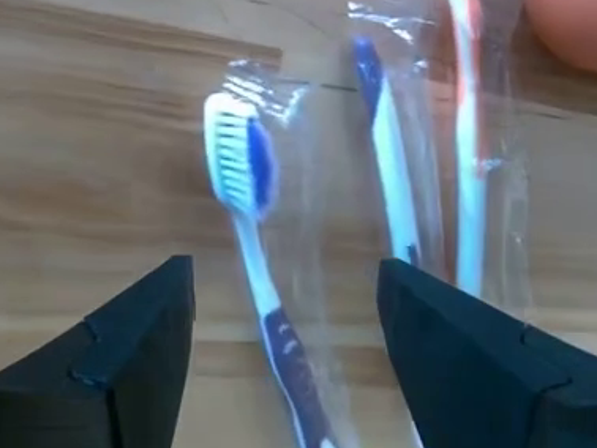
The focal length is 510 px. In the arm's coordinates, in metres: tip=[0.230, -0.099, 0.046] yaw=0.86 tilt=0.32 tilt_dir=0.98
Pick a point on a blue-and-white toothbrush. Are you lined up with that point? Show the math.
Blue-and-white toothbrush: at (239, 145)
Where the gripper would land: (229, 219)
Error right in the image ≈ 0.001 m
Error up in the image ≈ 0.023 m
Image right, in the arm's axes = (cos(yaw), sin(yaw)) = (cos(0.86), sin(0.86)) = (0.652, 0.758)
Image up, in the arm's axes = (-sin(yaw), cos(yaw)) = (-0.758, 0.652)
Move = error right × image right + error up × image up = 0.001 × (0.652, 0.758) + 0.023 × (-0.758, 0.652) = (-0.017, 0.016) m
New position = tip + move = (0.230, -0.099) + (-0.017, 0.016) = (0.213, -0.083) m
Distance to move = √((-0.017)² + 0.016²) = 0.023 m
Lined up (within 0.02 m)? 0.023 ≥ 0.02, so no
